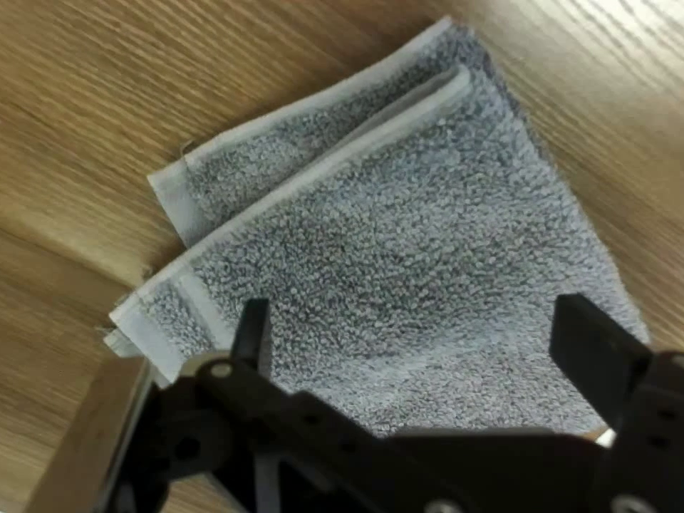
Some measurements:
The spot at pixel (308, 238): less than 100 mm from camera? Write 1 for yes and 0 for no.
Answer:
0
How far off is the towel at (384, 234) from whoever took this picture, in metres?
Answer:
0.206 m
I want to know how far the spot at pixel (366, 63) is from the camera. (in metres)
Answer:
0.187 m
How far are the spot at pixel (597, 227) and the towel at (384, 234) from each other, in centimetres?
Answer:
8.6 cm
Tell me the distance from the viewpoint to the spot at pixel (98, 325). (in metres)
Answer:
0.233 m
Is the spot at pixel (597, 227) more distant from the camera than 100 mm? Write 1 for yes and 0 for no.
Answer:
1
